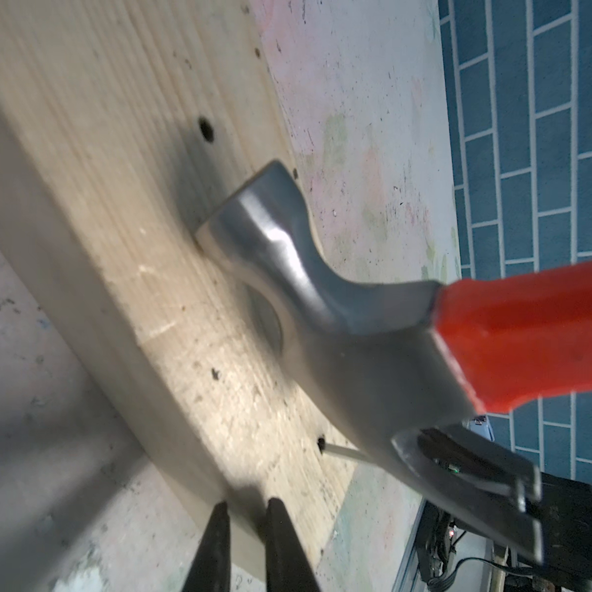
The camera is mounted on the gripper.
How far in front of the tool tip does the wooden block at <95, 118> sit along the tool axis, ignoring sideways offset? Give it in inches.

0.4 in

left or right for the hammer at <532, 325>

right

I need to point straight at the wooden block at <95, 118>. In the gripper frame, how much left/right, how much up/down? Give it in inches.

left by 1.1 in, up by 3.6 in

